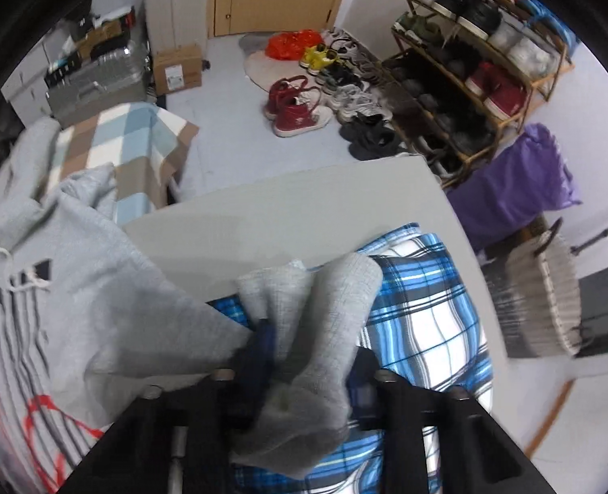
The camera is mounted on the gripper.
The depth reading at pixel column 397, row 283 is 13.9 cm.
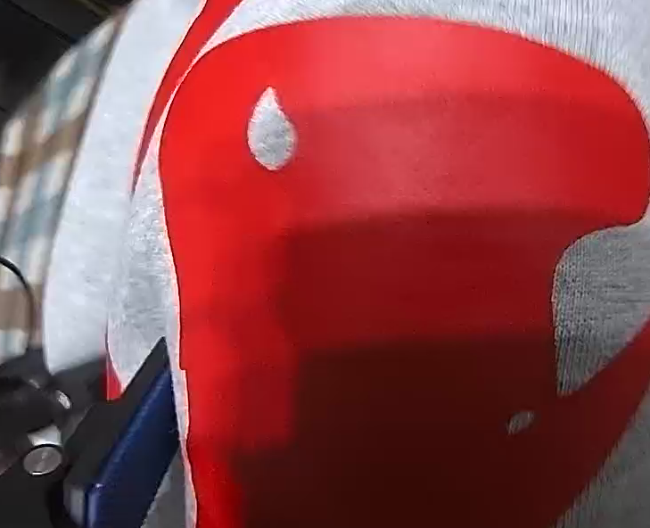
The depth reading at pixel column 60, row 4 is 179.9 cm.
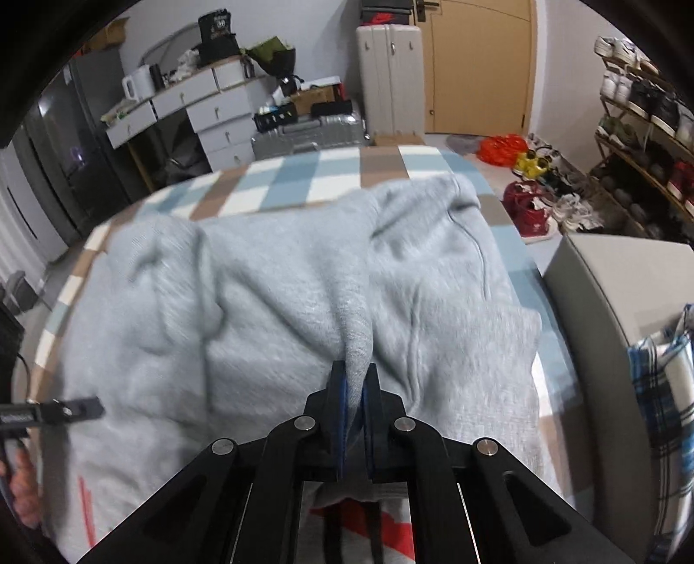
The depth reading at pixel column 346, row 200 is 22.1 cm.
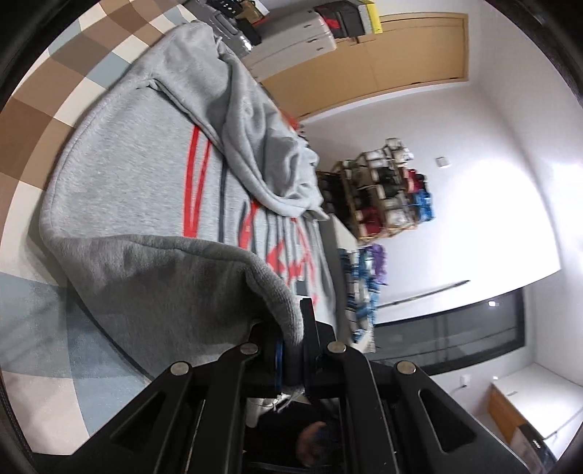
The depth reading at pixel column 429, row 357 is 164.5 cm.
